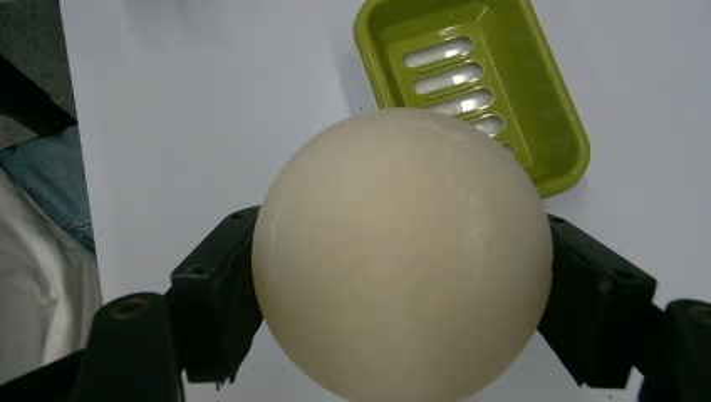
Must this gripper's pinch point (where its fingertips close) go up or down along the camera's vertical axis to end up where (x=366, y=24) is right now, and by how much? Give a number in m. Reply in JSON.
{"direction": "up", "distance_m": 0.099}

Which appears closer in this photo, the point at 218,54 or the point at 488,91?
the point at 488,91

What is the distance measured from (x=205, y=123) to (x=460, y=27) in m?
0.165

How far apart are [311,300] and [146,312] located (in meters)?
0.029

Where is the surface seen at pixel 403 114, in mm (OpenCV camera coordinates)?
(10, -18, 77)

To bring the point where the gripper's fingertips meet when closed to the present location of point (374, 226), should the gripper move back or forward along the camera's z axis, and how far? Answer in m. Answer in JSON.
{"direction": "back", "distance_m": 0.043}

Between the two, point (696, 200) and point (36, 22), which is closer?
point (696, 200)

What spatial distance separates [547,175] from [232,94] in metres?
0.188

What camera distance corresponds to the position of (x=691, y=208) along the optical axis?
20.7 centimetres

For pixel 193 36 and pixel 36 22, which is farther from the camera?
pixel 36 22

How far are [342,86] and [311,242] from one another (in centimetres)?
17.3

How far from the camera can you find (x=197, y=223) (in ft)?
0.708

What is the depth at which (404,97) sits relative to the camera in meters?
0.210

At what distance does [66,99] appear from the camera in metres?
0.965

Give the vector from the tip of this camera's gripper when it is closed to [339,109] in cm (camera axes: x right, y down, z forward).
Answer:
(-1.8, -6.2, 11.1)

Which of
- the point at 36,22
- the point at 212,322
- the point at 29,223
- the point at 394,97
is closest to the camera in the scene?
the point at 212,322

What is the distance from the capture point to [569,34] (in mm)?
226

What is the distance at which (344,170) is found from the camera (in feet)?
0.237

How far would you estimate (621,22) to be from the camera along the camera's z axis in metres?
0.226

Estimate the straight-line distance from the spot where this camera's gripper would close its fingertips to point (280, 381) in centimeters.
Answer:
13.8

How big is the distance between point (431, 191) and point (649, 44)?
0.245 metres

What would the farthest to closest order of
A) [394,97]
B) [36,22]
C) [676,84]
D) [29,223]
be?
[36,22], [29,223], [676,84], [394,97]

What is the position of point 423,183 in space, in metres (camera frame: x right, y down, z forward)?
(0.013, -0.003, 0.070)

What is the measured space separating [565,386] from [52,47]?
1.334 metres

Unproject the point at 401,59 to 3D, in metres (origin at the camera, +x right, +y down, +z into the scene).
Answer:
(0.027, -0.083, 0.214)

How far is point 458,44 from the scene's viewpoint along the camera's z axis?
21.5 centimetres

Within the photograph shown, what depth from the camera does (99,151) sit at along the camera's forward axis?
223 mm
